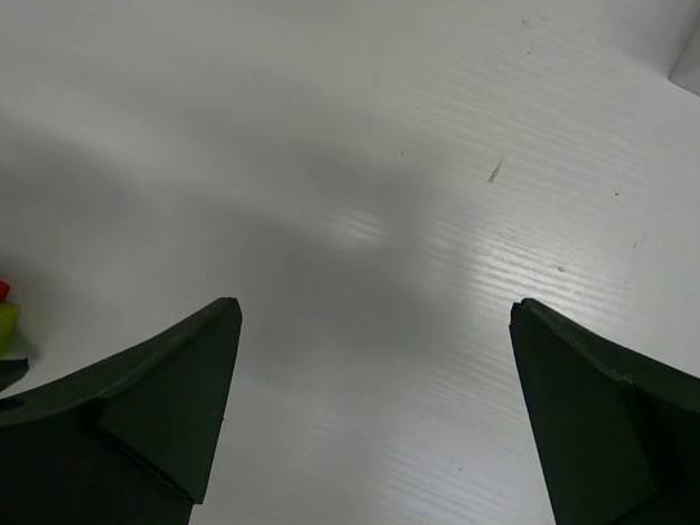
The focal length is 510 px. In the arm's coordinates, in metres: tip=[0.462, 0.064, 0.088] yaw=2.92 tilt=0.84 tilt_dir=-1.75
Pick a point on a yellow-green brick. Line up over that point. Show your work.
Yellow-green brick: at (1, 315)
Spot straight below the gripper: (387, 275)
Gap right in the picture ≈ -0.192 m
Gap up in the picture ≈ -0.019 m
Picture right, in the arm's axes = (cos(yaw), sin(yaw)) = (cos(2.92), sin(2.92)) = (-0.976, 0.220)
Picture up, in the arm's axes = (-sin(yaw), cos(yaw)) = (-0.220, -0.976)
Move = gap right × picture right + gap up × picture up = -0.192 × (-0.976, 0.220) + (-0.019) × (-0.220, -0.976) = (0.192, -0.024) m
Goal = tip + move = (0.462, 0.064) + (0.192, -0.024) = (0.654, 0.040) m
Length of the move = √(0.192² + (-0.024)²) = 0.193 m
Already lined up (within 0.02 m)? 0.193 ≥ 0.02, so no
